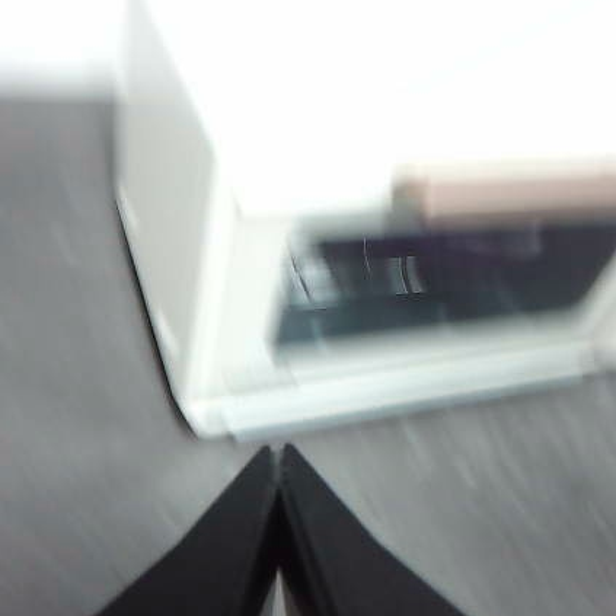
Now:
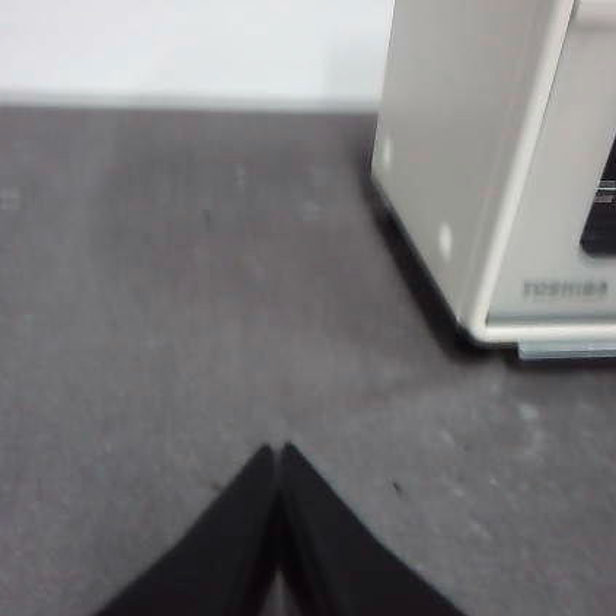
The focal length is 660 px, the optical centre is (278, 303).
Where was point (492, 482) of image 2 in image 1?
hidden
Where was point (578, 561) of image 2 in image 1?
out of view
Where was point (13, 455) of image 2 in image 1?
out of view
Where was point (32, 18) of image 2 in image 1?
out of view
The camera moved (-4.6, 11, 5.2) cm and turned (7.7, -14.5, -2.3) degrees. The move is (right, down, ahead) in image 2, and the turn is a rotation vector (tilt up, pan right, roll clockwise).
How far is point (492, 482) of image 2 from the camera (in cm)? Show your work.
Match in image 1: hidden, so can't triangulate
Depth by eye ≈ 27.6 cm
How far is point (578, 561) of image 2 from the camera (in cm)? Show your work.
Match in image 1: out of view, so can't triangulate
Depth by eye ≈ 24.6 cm
